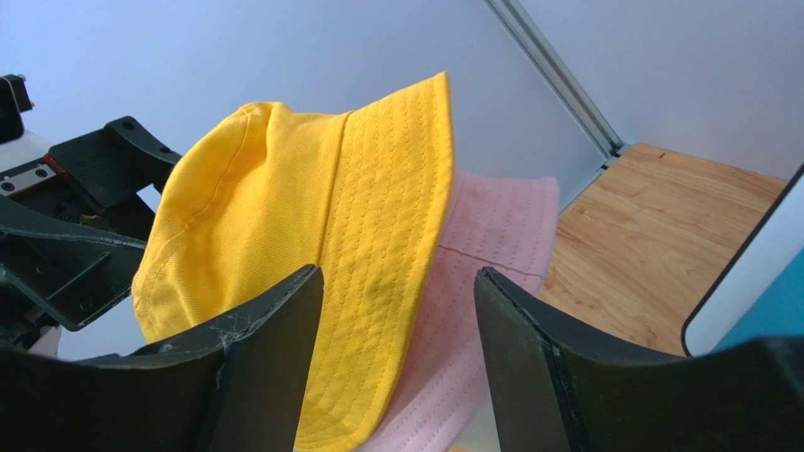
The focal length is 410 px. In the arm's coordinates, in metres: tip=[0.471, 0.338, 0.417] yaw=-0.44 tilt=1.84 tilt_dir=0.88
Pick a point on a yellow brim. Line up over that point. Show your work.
Yellow brim: at (386, 235)
Spot straight below the gripper: (416, 289)
Offset right in the picture ~ -0.001 m
Offset up in the picture ~ 0.022 m
Picture right, in the arm's axes = (cos(yaw), sin(yaw)) = (cos(-0.44), sin(-0.44)) = (0.905, -0.426)
Picture up, in the arm's axes = (-sin(yaw), cos(yaw)) = (0.426, 0.905)
Move = offset right * picture right + offset up * picture up = -0.001 * (0.905, -0.426) + 0.022 * (0.426, 0.905) = (0.008, 0.020) m
Target = tip + move = (0.471, 0.338) + (0.008, 0.020) = (0.479, 0.358) m
Length of the move = sqrt(0.008**2 + 0.020**2) = 0.022 m
Lined up before moving (within 0.02 m)? 0.022 >= 0.02, so no
